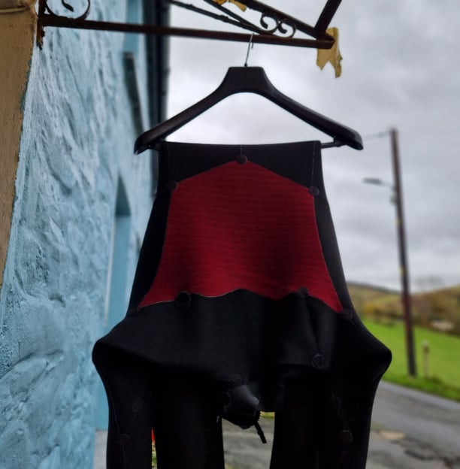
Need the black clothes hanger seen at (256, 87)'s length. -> 0.42 m
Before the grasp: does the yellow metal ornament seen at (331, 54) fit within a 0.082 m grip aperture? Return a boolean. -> true
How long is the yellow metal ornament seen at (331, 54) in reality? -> 0.10 m
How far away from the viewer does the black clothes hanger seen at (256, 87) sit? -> 1.39 m
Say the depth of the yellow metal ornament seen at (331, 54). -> 1.52 m
